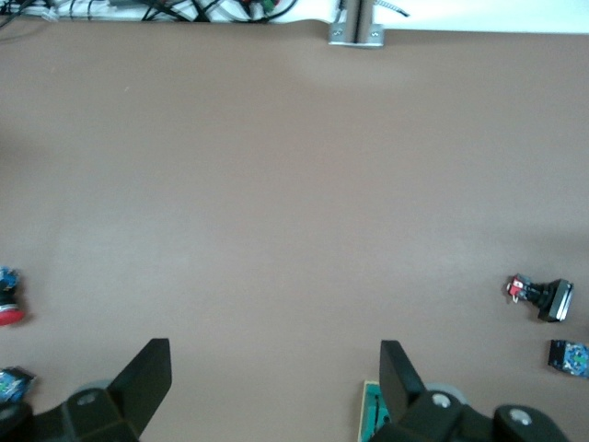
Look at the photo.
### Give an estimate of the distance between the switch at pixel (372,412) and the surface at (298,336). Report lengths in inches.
4.9in.

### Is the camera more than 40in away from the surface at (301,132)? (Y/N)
N.

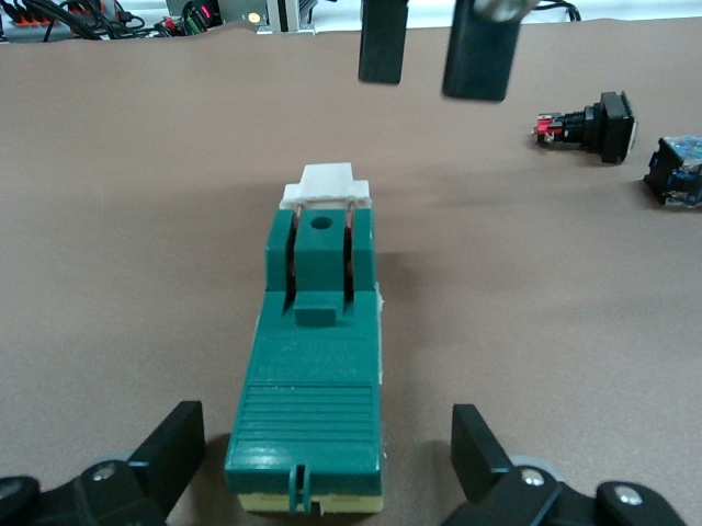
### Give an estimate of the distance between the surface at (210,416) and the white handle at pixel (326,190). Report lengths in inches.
4.1in.

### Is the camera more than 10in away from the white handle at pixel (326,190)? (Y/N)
N.

